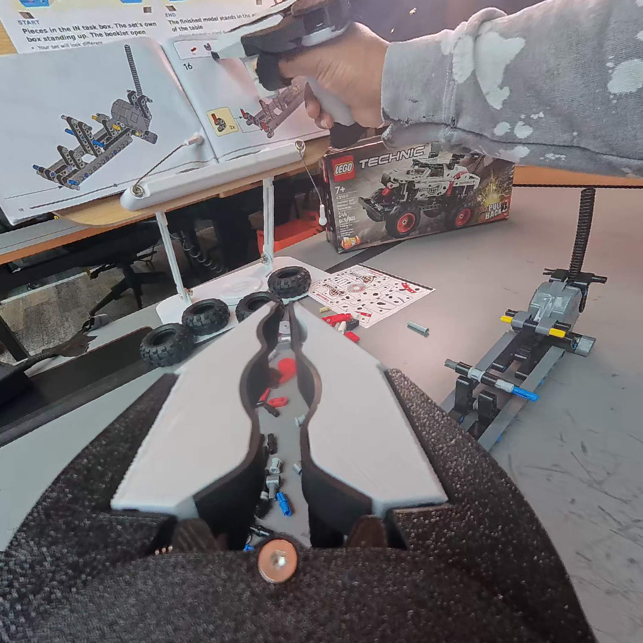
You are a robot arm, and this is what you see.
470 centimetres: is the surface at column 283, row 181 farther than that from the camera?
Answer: No
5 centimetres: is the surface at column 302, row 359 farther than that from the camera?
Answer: Yes
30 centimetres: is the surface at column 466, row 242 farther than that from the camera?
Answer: Yes
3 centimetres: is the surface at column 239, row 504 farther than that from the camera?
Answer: Yes
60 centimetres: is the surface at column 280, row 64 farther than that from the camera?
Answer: No
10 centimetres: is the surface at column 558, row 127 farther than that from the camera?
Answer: Yes
